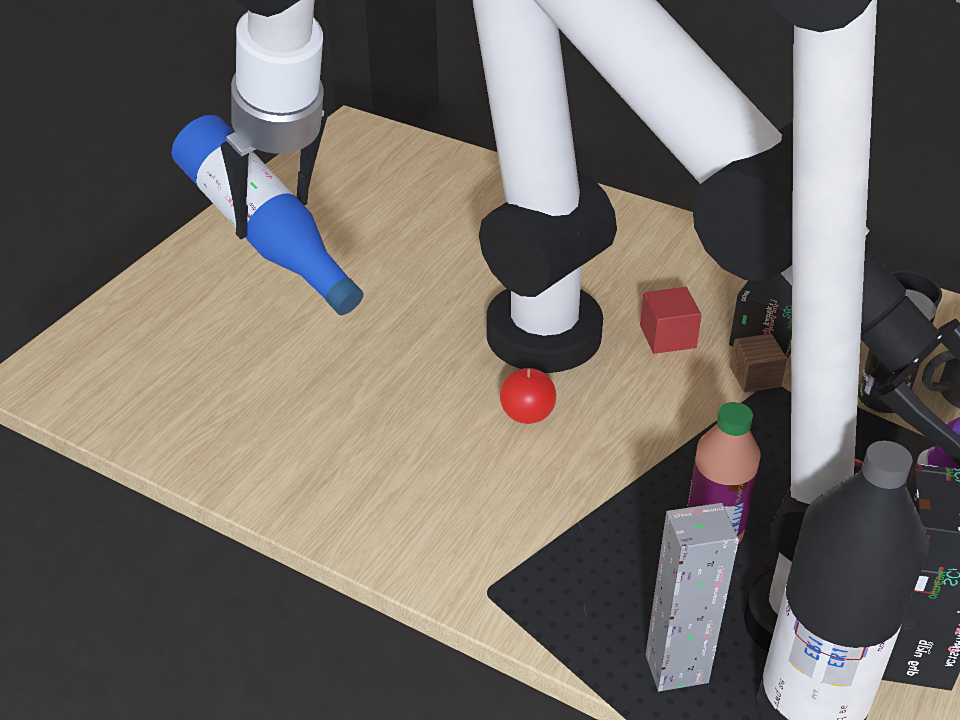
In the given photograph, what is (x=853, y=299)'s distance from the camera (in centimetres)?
84.2

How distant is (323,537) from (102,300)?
0.476 m

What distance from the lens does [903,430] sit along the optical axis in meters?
1.267

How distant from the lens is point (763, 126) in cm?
102.4

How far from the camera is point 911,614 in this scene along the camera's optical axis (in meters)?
0.986

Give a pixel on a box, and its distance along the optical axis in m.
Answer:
(690, 595), 0.957 m

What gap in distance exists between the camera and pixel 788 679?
949 mm

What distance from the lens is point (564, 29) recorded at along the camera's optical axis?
42.63 inches

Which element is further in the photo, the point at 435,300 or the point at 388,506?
the point at 435,300

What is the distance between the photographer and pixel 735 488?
110.0 centimetres

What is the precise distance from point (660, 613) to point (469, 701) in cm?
83.9

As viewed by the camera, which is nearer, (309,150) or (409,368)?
(309,150)

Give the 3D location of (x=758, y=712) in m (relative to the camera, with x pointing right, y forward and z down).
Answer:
(0.235, 1.020, 0.297)

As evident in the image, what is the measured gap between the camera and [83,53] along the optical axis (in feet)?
10.788

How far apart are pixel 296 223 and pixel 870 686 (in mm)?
615

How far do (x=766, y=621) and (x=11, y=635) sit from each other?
1276 millimetres

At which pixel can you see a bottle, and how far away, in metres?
(727, 465), 1.085 metres

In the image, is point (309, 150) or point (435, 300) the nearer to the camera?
point (309, 150)

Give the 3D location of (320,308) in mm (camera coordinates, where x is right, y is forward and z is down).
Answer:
(-189, 1439, -61)
